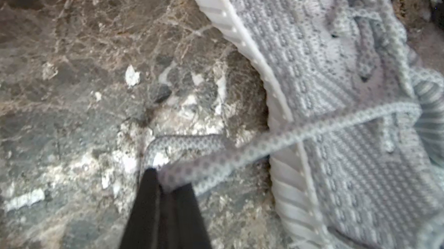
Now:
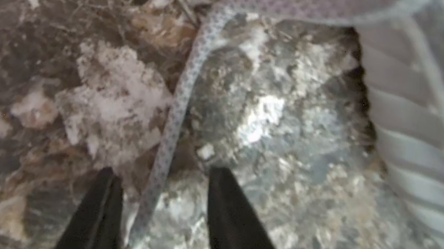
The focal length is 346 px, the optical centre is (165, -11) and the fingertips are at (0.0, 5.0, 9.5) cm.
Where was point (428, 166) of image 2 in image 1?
[295, 200]
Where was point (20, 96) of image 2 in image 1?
[77, 156]
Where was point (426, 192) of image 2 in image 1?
[293, 214]
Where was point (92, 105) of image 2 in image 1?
[120, 162]
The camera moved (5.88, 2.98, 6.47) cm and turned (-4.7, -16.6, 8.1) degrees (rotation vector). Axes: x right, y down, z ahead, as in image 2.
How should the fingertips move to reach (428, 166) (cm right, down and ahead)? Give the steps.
Match in image 1: (295, 200)
Lens distortion: small
Corrected for the turn = (295, 200) rotated by (4.7, 16.6, -8.1) degrees = (450, 167)
Parallax in x = 450 − 428 = 22 px
Pixels from centre = 450 − 165 = 285 px
Depth = (focal length × move right − pixels from centre × move ahead) / parallax = (346 × 5.88 − 285 × 6.47) / 22 = (2034.48 − 1843.95) / 22 = 190.53 / 22 = 8.7 cm
Right of the camera ≈ 6.6 cm
Down from the camera ≈ 4.1 cm
From the fingertips = (right, down, depth) − fingertips = (6.6, 4.1, 8.7) − (0.0, 5.0, 9.5) = (6.6, -0.9, -0.8) cm
If I closed now, would that point be between the fingertips? no
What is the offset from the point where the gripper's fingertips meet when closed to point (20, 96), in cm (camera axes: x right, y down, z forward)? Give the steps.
Match in image 1: (77, 156)
Lens distortion: small
Corrected for the turn = (77, 156) rotated by (4.7, 16.6, -8.1) degrees = (201, 122)
Parallax in x = 201 − 20 = 181 px
Pixels from centre = 201 − 165 = 36 px
Depth = (focal length × move right − pixels from centre × move ahead) / parallax = (346 × 5.88 − 36 × 6.47) / 181 = (2034.48 − 232.92) / 181 = 1801.56 / 181 = 10.0 cm
Right of the camera ≈ -4.1 cm
Down from the camera ≈ 2.9 cm
From the fingertips = (right, down, depth) − fingertips = (-4.1, 2.9, 10.0) − (0.0, 5.0, 9.5) = (-4.1, -2.1, 0.5) cm
If I closed now, would that point be between the fingertips? maybe
